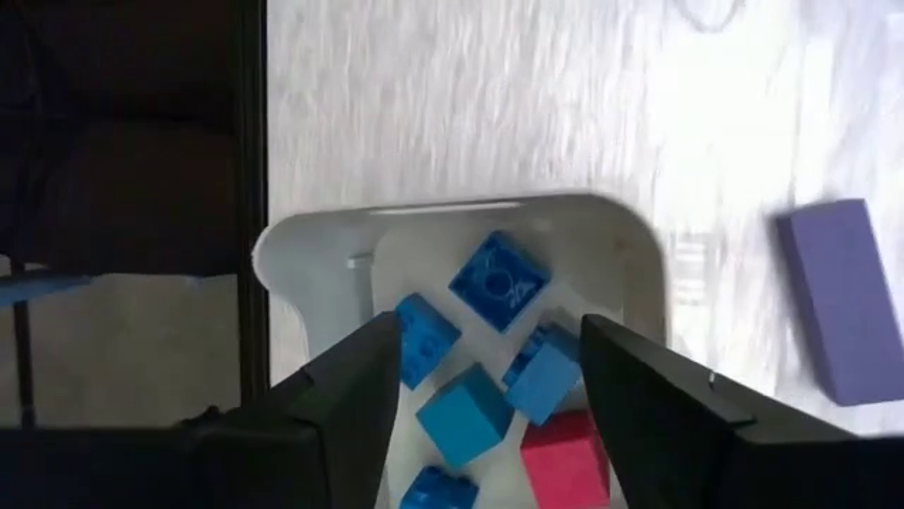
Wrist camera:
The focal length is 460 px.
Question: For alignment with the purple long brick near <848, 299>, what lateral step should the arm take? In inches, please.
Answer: I'd say 5.4 inches right.

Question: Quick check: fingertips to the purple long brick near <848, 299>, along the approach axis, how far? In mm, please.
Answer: 57 millimeters from the fingertips.

